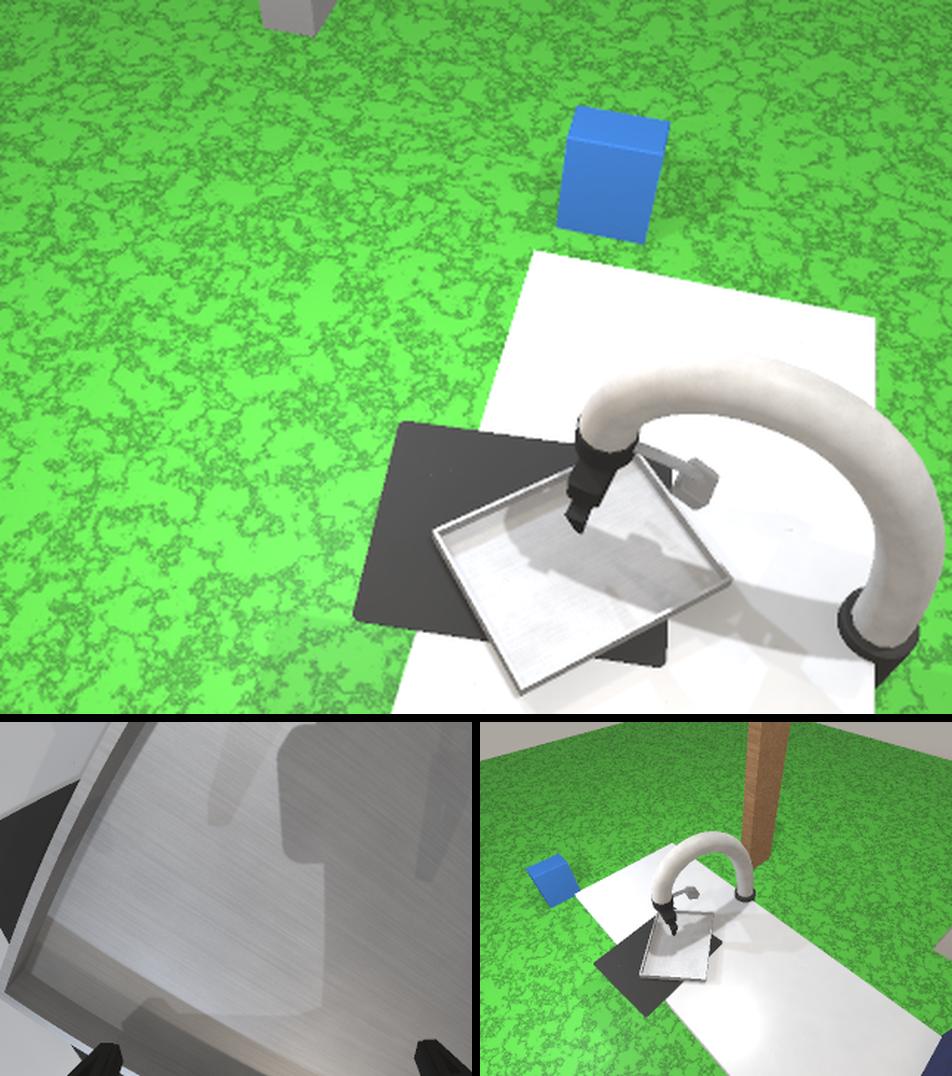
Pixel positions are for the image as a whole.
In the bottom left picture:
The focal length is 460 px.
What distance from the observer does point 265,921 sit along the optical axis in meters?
0.163

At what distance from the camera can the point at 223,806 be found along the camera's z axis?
149 millimetres

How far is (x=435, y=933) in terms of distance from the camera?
15.8 cm

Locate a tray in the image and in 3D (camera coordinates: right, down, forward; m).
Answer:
(378,873), at (0.048, -0.009, 0.152)

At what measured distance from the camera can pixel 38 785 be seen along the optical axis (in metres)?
0.158

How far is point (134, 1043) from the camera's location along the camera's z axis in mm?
190

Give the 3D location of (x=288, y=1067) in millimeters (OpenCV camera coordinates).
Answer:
(22, 73, 189)

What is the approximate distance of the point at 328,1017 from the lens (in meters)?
0.177

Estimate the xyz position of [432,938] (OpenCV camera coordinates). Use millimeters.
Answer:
(72, 14, 158)

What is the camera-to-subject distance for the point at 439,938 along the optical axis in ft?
0.519

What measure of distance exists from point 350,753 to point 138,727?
6.7 centimetres

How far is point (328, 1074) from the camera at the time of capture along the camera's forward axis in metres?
0.189
